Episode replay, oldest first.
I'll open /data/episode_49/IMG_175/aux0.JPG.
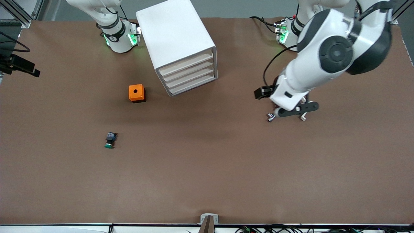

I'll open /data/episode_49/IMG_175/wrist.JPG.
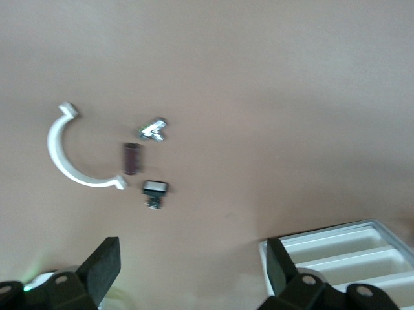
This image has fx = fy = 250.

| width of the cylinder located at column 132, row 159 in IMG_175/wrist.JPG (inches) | 1.4 |
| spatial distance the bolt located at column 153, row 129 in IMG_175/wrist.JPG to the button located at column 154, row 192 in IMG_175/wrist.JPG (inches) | 5.1 |
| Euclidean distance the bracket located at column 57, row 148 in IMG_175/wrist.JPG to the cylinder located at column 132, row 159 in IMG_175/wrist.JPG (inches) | 6.0 |
